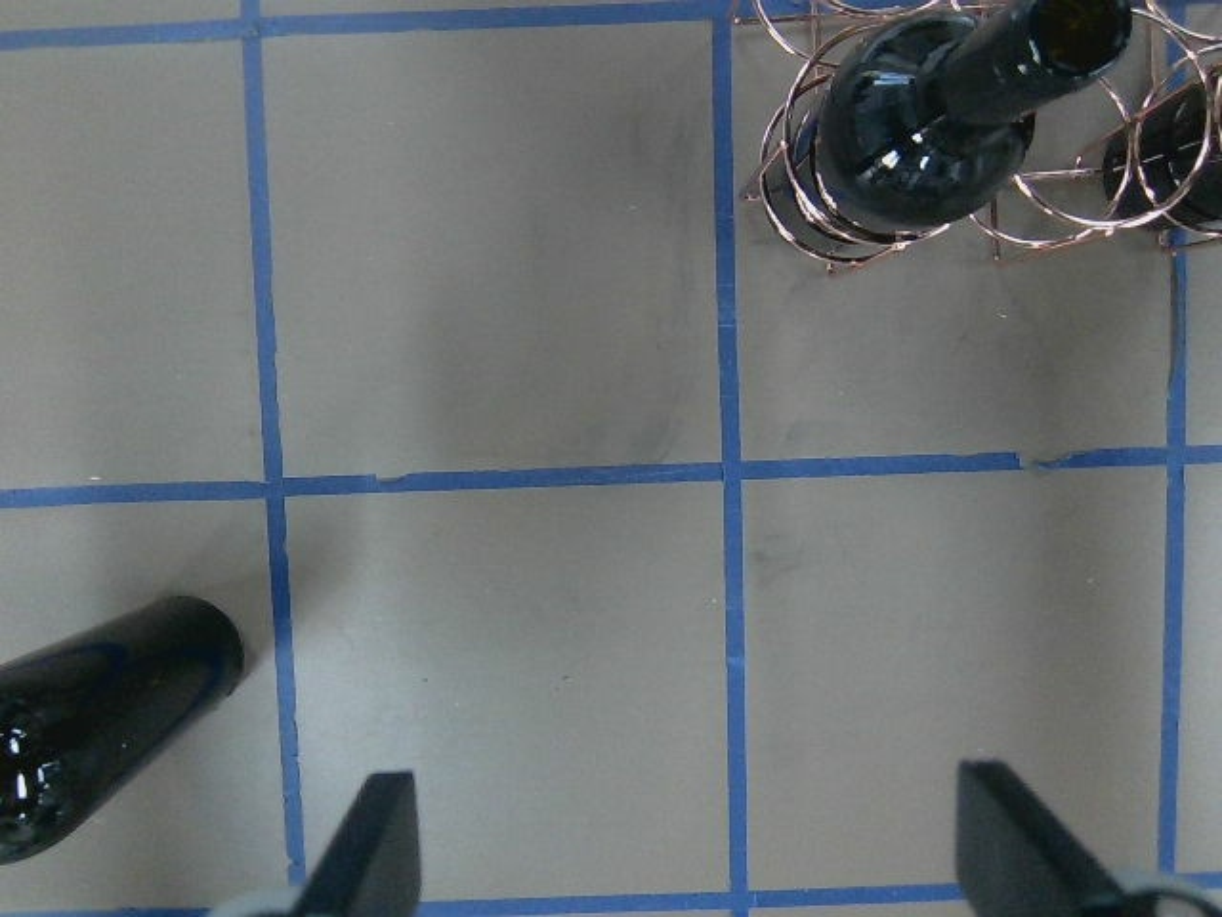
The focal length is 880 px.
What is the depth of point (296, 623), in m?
0.477
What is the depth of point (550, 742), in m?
0.481
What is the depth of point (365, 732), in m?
0.481
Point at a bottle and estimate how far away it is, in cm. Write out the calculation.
Pixel: (96, 702)
Opposite edges: (36, 651), (138, 767)
Size in pixels = sqrt((138 - 36)^2 + (767 - 651)^2) = 154 px
True size: about 6.5 cm
Depth = focal length * true size / size in pixels = 880 * 6.5 / 154 = 37.1 cm
